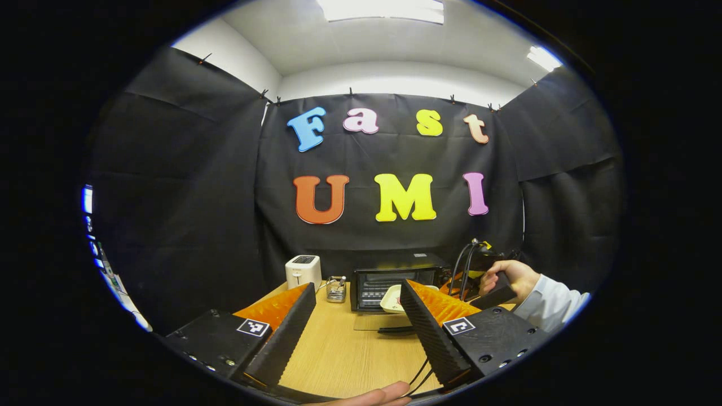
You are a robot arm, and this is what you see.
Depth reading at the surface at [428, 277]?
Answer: 513 millimetres
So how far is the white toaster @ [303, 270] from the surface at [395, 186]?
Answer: 645 millimetres
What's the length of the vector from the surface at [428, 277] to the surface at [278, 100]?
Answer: 1502 millimetres
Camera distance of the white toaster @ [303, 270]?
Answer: 608 millimetres
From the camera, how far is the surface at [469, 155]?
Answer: 926 millimetres
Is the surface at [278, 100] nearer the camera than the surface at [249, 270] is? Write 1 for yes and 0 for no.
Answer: 0
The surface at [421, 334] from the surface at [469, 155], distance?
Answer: 1160 millimetres
